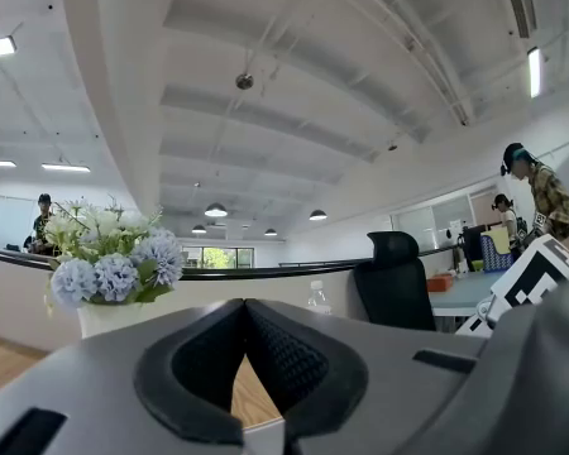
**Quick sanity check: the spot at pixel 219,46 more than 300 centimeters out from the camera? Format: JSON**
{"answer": false}

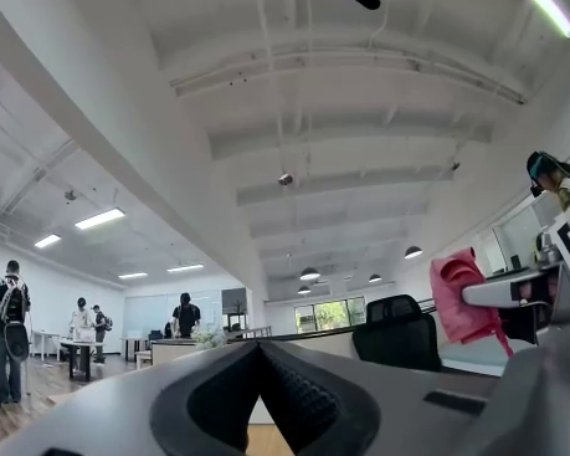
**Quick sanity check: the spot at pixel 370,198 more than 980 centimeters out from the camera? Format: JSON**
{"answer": false}

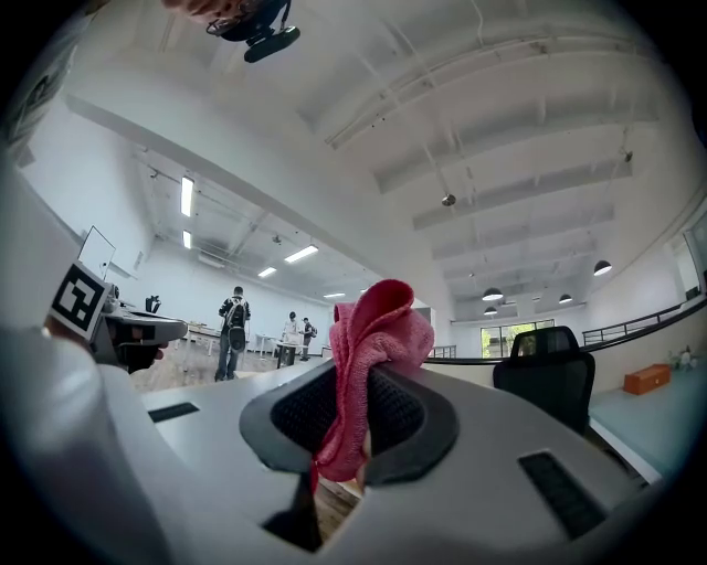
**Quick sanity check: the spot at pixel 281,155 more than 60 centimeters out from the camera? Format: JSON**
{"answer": true}

